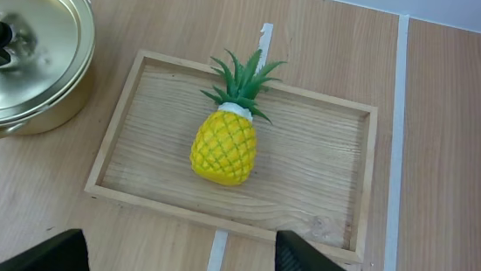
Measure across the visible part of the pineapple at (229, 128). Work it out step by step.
True size ≈ 11.1 cm
Edge pixels: (217, 182), (245, 65)
Apparent size = √((245 - 217)² + (182 - 65)²) = 120 px
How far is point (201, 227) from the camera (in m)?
0.33
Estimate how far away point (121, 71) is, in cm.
37.6
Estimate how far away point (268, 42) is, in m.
0.40
